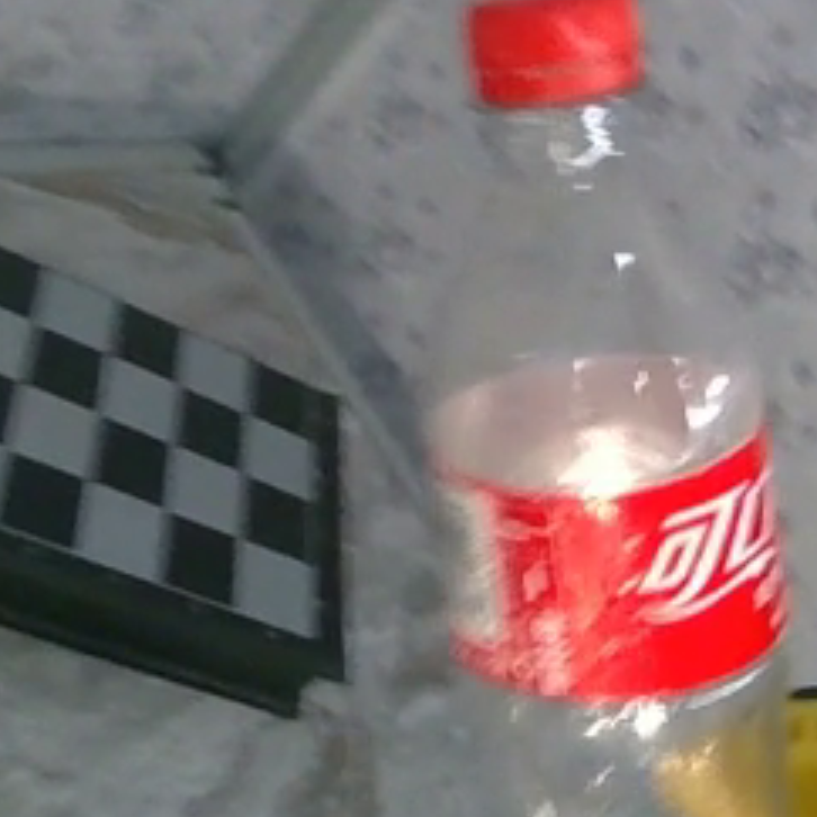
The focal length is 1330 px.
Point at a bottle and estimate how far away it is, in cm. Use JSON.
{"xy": [595, 403], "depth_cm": 23.3}
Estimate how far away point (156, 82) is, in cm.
84.6
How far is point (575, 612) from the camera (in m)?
0.239
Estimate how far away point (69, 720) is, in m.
0.560
